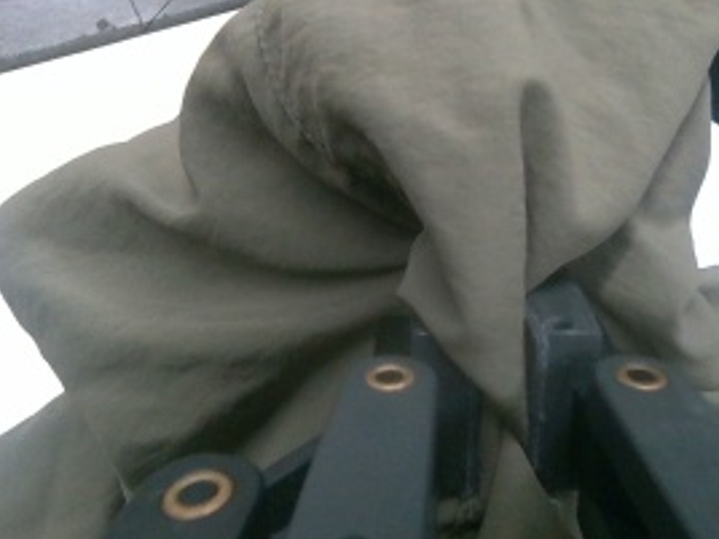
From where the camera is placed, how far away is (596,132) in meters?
0.087

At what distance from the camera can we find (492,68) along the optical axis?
82 millimetres

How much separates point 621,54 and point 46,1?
1.588m

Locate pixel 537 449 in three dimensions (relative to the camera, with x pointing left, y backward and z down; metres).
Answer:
(-0.025, -0.079, 0.025)

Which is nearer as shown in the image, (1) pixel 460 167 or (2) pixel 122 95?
(1) pixel 460 167

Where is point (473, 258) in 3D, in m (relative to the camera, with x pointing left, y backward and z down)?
(-0.016, -0.079, -0.001)

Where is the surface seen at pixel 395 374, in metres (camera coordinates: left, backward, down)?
(-0.005, -0.076, 0.013)

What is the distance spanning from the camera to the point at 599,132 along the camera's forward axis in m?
0.087

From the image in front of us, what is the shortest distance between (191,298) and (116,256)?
2.0 centimetres

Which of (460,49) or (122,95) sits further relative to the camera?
(122,95)

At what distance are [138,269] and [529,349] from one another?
82 millimetres

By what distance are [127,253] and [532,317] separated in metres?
0.085

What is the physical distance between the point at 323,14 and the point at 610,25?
0.049 metres

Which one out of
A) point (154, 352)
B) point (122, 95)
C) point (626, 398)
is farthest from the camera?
point (122, 95)

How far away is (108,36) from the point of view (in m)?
1.340

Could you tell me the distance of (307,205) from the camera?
4.31 inches

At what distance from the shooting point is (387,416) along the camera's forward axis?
0.218 ft

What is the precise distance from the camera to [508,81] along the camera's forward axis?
0.265 feet

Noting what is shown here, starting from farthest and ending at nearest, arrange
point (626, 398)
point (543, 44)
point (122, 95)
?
point (122, 95), point (543, 44), point (626, 398)

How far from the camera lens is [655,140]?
0.290 feet

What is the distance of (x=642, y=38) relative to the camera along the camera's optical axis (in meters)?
0.094

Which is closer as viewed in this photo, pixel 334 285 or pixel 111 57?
pixel 334 285

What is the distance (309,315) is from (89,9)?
1.522 metres
